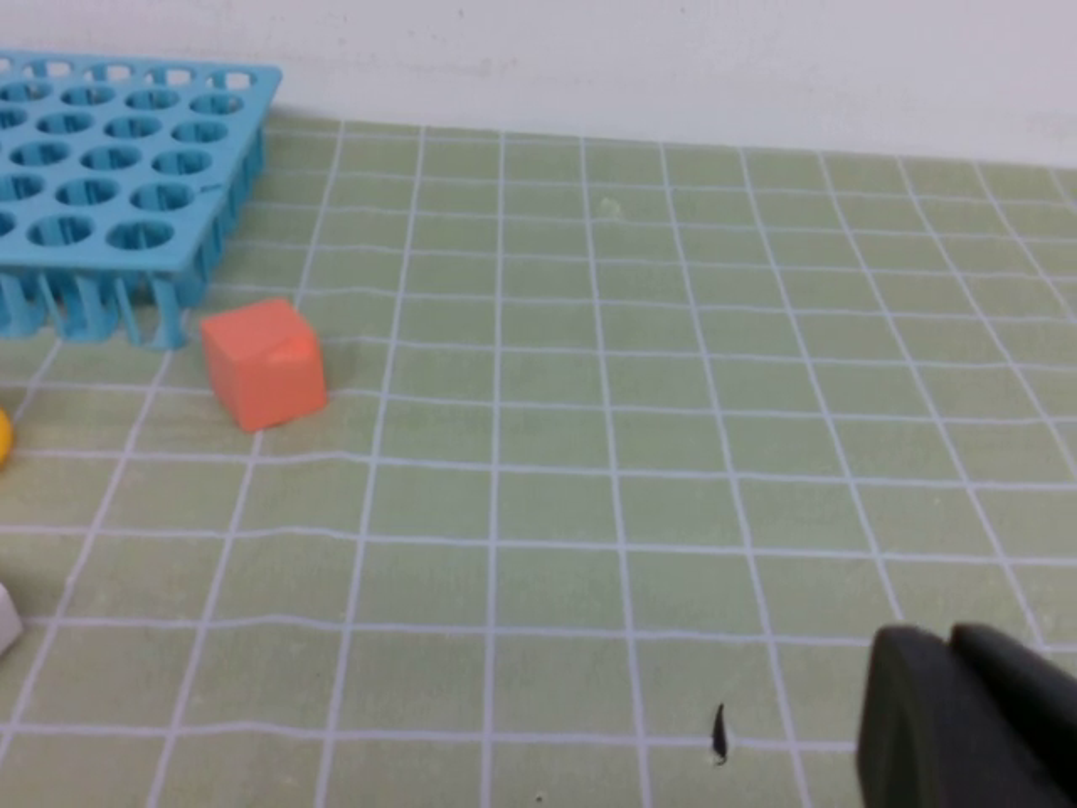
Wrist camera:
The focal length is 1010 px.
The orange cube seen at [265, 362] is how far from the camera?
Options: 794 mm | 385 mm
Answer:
385 mm
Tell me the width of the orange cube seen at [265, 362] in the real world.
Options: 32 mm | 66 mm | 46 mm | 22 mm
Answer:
46 mm
